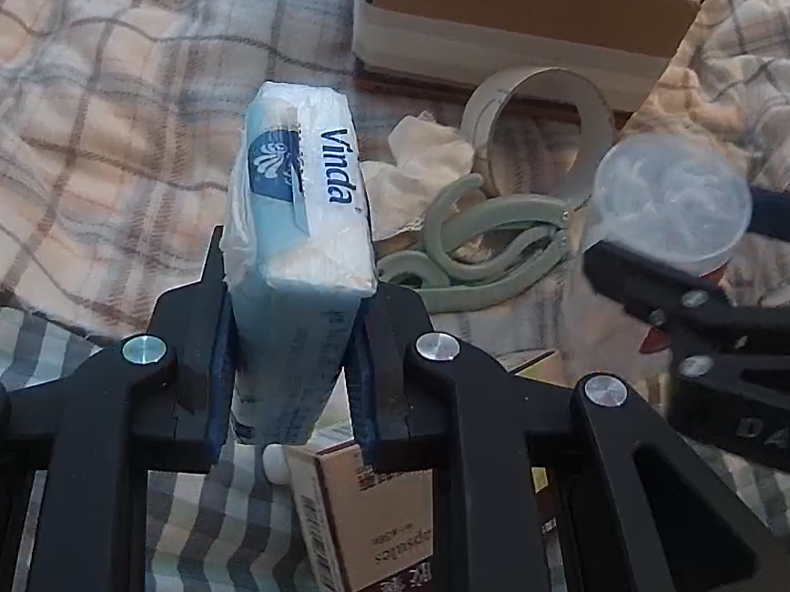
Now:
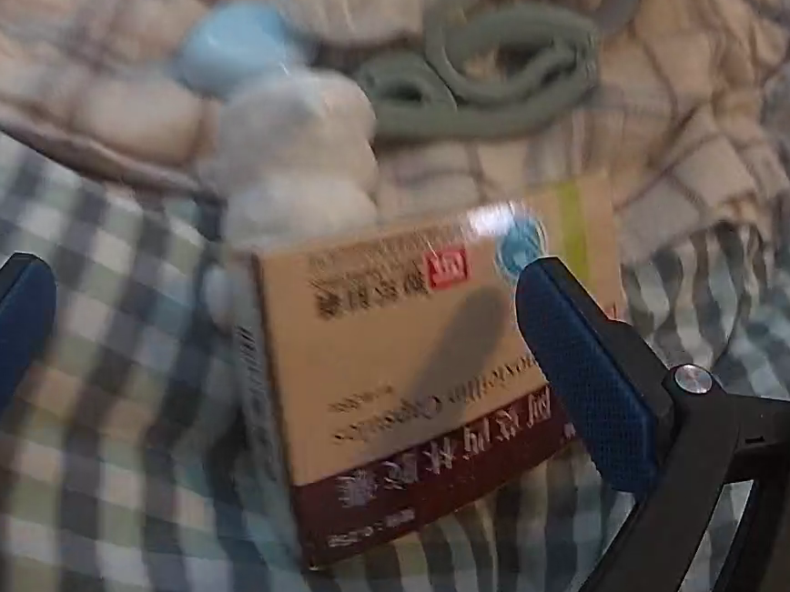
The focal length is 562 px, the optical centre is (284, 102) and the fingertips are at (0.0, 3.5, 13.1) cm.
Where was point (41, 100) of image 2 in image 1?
[113, 301]
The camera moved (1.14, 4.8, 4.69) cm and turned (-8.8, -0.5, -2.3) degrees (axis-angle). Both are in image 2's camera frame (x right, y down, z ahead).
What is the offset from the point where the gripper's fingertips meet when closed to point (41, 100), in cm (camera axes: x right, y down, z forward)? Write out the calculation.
Same point in image 1: (113, 301)
Lens distortion: too large to triangulate
Estimated depth ≈ 18.3 cm
Right of the camera ≈ -8.5 cm
Down from the camera ≈ -0.1 cm
From the fingertips = (right, down, depth) − fingertips = (-8.5, -0.1, 18.3) − (0.0, 3.5, 13.1) = (-8.5, -3.6, 5.2) cm
Between the fingers? no
